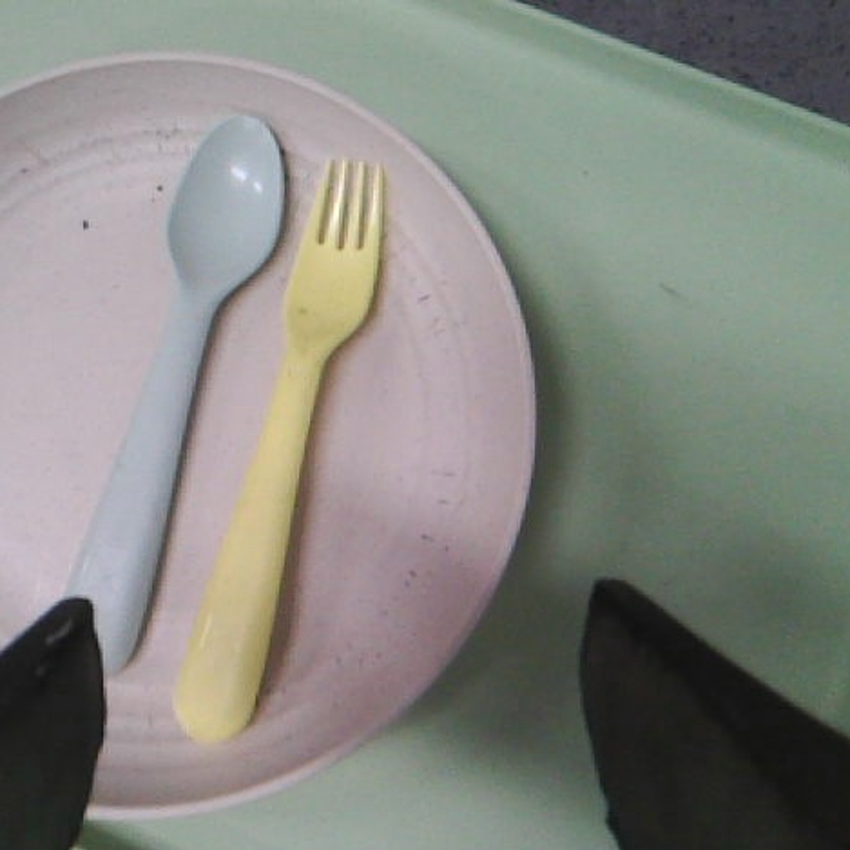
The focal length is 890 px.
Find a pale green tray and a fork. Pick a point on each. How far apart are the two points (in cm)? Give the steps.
Pale green tray: at (713, 249), depth ≈ 26.8 cm
Fork: at (338, 258), depth ≈ 25.8 cm
Offset in the image plane ≈ 11.2 cm
Depth offset = 26.8 − 25.8 = 1.0 cm
Total distance = √(offset in the image plane² + depth offset²) = √(11.2² + 1.0²) = 11.2 cm
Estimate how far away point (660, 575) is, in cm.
24.8
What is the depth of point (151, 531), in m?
0.240
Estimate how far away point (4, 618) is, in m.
0.241
